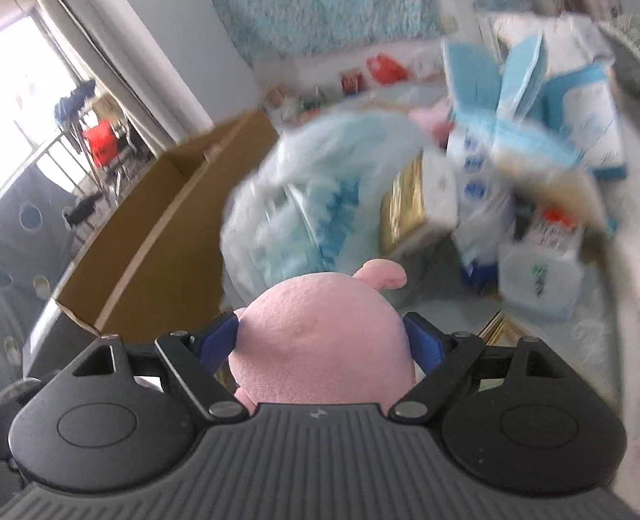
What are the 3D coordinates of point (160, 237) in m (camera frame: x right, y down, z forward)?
(-0.180, -0.024, 0.324)

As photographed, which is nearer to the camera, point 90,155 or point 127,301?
point 127,301

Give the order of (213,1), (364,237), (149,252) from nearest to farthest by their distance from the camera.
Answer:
(364,237), (149,252), (213,1)

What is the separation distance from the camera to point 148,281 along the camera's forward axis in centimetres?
30.9

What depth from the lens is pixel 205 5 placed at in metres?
1.39

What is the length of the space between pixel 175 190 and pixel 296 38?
152.6cm

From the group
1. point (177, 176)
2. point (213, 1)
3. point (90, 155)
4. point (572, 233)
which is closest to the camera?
point (572, 233)

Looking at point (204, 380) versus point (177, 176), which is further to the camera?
point (177, 176)

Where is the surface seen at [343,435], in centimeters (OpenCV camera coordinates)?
(0.4, 3.2, 5.2)

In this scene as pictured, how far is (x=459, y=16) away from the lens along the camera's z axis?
3.969ft

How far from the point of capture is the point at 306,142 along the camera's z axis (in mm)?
286

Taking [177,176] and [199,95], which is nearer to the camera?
[177,176]

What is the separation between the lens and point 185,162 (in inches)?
24.13

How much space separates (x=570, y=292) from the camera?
172 millimetres

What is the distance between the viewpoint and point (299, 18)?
57.26 inches

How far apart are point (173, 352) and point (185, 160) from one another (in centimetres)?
62.9

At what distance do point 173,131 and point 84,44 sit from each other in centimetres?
82.7

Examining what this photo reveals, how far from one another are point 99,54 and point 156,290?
176.8 centimetres

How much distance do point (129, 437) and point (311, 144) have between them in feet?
0.92

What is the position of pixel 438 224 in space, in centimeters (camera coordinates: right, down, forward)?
(7.3, -2.1, 18.4)

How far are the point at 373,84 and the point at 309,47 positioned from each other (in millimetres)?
469

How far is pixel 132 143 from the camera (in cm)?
167.1

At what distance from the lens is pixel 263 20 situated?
149.6cm
